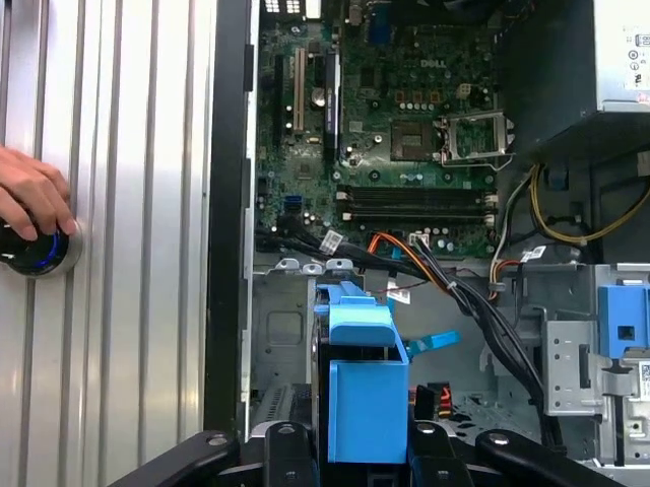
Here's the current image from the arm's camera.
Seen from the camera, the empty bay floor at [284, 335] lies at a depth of 0.41 m.
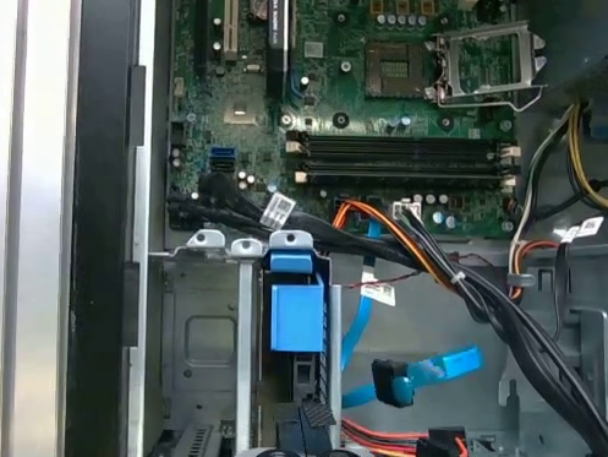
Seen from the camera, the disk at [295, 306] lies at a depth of 0.19 m.
